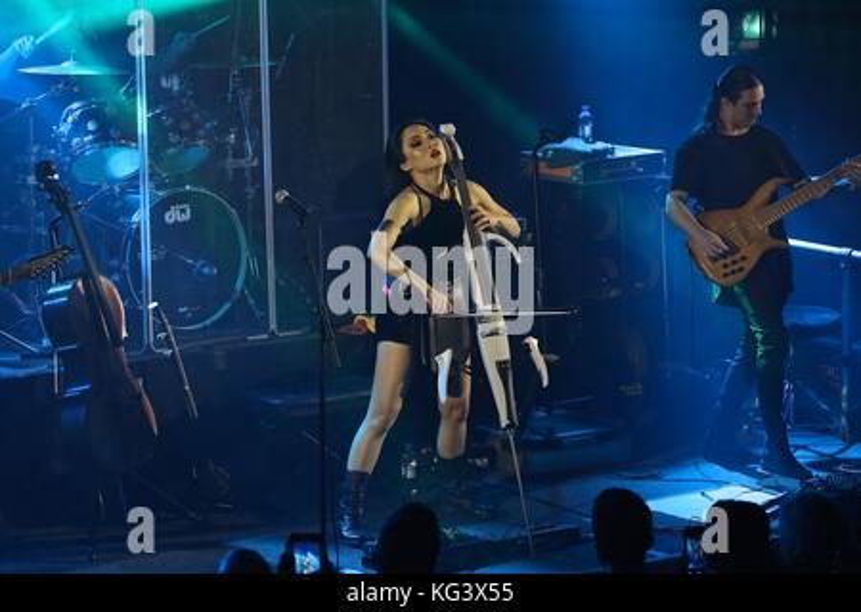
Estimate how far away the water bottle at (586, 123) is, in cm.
1564.6
